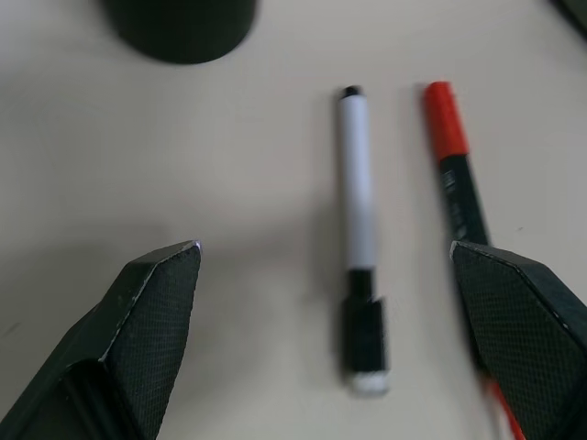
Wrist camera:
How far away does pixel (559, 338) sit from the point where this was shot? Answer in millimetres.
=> 61
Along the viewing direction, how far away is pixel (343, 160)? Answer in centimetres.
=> 14.4
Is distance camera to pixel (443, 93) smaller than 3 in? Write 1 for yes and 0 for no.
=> 0
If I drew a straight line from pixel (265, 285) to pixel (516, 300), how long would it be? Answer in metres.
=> 0.077
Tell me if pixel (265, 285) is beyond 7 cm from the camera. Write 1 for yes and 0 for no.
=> 1
